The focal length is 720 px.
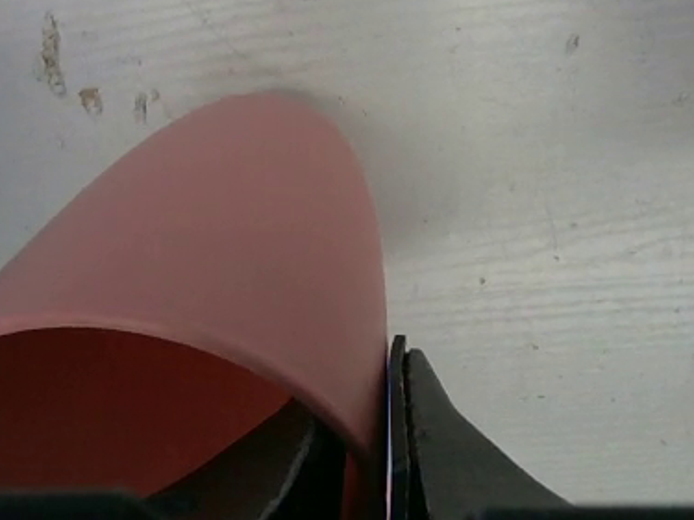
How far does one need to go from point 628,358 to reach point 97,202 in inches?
6.62

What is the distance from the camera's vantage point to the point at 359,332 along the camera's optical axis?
0.420 feet

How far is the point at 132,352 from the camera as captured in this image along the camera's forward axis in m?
0.16

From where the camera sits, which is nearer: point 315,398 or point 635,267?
point 315,398

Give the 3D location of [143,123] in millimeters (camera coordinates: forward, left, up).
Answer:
(210, 57, 39)

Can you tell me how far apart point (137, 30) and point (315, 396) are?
138 millimetres

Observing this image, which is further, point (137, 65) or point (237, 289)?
point (137, 65)

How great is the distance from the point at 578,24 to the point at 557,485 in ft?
0.50

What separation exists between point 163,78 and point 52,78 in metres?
0.03

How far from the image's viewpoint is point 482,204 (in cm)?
21.0

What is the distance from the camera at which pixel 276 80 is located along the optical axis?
0.667 ft

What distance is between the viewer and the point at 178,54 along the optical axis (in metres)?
0.20

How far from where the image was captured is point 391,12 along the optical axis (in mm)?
195

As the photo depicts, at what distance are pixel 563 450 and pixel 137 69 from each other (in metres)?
0.18

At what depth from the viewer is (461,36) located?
0.643ft

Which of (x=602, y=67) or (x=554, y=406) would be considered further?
(x=554, y=406)

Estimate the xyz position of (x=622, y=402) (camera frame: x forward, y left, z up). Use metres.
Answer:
(0.228, -0.090, -0.046)

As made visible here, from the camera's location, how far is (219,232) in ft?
0.40

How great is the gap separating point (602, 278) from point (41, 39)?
174 mm

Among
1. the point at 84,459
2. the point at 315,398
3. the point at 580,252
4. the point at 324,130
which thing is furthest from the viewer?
the point at 580,252

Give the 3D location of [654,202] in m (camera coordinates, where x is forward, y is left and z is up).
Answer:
(0.207, -0.091, 0.017)

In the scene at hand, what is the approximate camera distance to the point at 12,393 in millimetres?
134

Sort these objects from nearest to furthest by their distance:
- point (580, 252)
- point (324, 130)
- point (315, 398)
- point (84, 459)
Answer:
point (315, 398) < point (84, 459) < point (324, 130) < point (580, 252)
